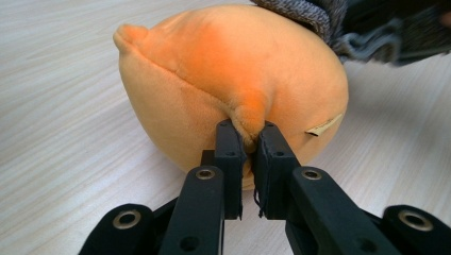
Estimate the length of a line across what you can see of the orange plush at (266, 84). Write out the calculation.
Actual size ~ 11.6 cm
Edge pixels: (127, 93), (346, 79)
Size in the image = sqrt((346 - 127)**2 + (93 - 79)**2) = 219 px
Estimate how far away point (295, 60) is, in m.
0.11
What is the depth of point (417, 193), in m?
0.18
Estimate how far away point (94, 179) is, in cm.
16.1
